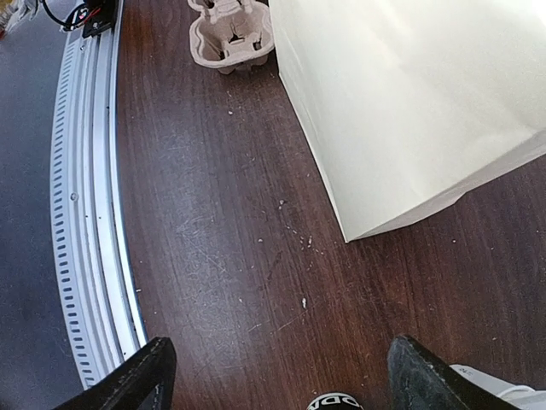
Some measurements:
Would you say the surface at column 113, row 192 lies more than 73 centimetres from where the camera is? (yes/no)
no
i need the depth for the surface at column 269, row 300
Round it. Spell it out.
twenty-eight centimetres
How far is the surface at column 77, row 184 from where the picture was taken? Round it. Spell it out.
thirty-two centimetres
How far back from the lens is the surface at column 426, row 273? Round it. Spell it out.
twenty-seven centimetres
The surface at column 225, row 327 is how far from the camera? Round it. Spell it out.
twenty-eight centimetres
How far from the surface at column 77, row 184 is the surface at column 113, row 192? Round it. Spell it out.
seven centimetres
